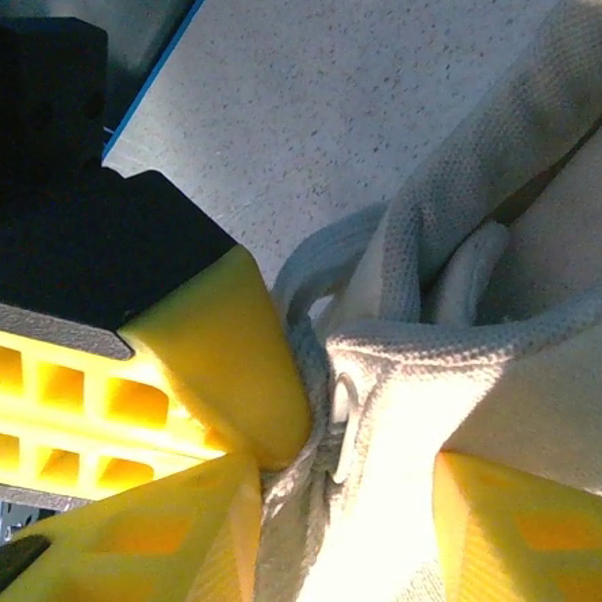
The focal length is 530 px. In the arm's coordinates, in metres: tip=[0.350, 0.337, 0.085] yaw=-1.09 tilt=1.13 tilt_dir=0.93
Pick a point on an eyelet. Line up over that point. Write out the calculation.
Eyelet: at (340, 399)
Going straight down, the gripper lands at: (358, 481)
Gap right in the image ~ 0.001 m
Gap up in the image ~ 0.013 m
Image right, in the arm's axes = (cos(yaw), sin(yaw)) = (cos(-1.09), sin(-1.09)) = (0.462, -0.887)
Image up, in the arm's axes = (-sin(yaw), cos(yaw)) = (0.887, 0.462)
Move = gap right * image right + gap up * image up = 0.001 * (0.462, -0.887) + 0.013 * (0.887, 0.462) = (0.012, 0.005) m
New position = tip + move = (0.350, 0.337) + (0.012, 0.005) = (0.362, 0.342) m
Distance to move = sqrt(0.012**2 + 0.005**2) = 0.013 m
Already lined up (within 0.02 m)? 0.013 < 0.02, so yes
